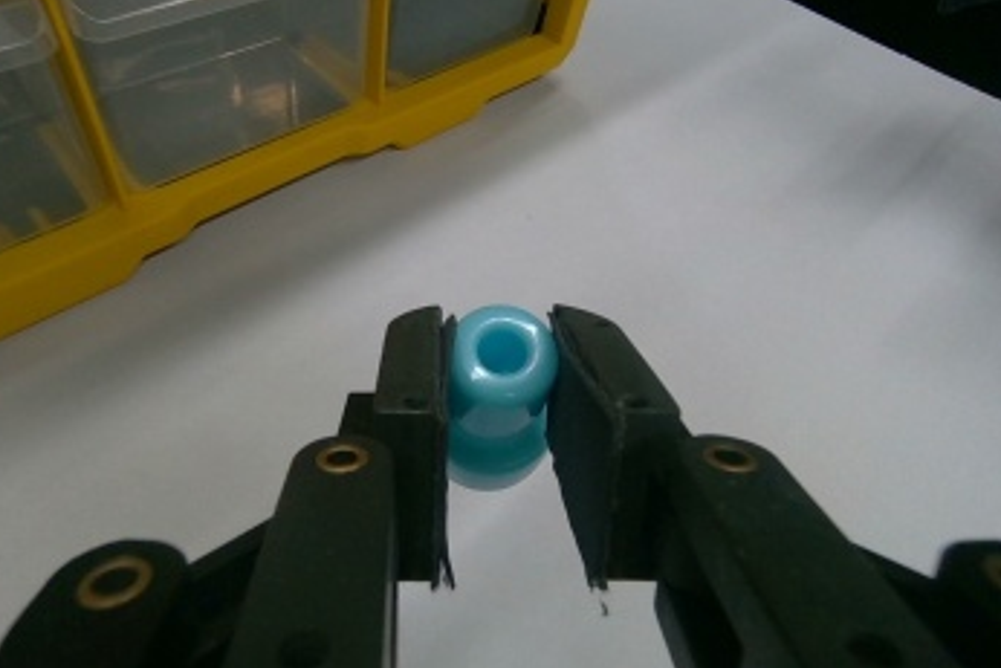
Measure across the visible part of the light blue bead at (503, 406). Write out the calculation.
Physical span ≈ 2.9 cm
Edges: (503, 307), (503, 487)
Apparent span = 487 - 307 = 180 px
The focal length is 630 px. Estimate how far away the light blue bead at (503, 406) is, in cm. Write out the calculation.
Distance = focal length * physical span / apparent span = 630 * 2.9 / 180 = 10.2 cm
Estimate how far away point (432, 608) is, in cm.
18.5
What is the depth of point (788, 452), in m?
0.232
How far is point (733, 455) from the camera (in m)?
0.072
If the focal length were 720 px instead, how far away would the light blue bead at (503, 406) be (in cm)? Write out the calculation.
Distance = focal length * physical span / apparent span = 720 * 2.9 / 180 = 11.6 cm
